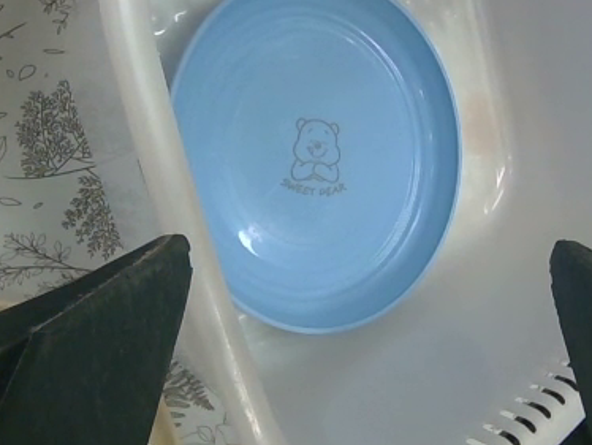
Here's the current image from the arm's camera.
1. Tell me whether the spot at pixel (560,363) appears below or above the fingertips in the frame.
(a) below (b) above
a
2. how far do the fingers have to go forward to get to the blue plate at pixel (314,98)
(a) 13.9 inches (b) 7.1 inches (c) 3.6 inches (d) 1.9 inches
b
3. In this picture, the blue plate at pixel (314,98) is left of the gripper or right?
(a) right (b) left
b
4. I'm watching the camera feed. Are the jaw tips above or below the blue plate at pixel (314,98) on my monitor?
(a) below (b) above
a
